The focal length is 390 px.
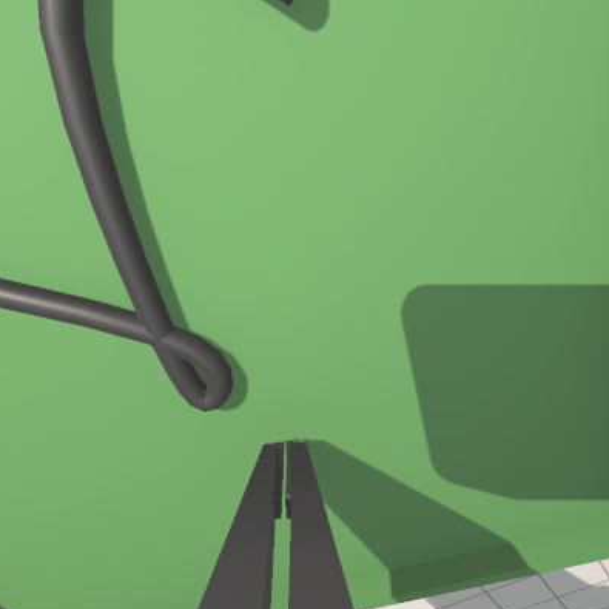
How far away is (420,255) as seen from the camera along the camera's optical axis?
0.255 ft

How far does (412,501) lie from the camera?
0.357 ft

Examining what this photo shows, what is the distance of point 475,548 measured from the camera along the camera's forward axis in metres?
0.119

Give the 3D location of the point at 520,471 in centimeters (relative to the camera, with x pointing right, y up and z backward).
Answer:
(5.9, -4.5, -10.4)

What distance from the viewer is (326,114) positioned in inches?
2.65

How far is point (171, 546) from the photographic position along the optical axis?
117mm

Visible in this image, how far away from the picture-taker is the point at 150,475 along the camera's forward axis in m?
0.103

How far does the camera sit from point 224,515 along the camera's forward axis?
0.111m

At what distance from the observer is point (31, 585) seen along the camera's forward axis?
0.410 ft

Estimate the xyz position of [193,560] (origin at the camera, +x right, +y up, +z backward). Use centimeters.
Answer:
(-3.6, -8.2, -12.0)

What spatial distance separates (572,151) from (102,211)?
0.081 meters

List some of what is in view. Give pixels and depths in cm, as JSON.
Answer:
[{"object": "tray", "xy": [287, 222], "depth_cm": 7.5}]
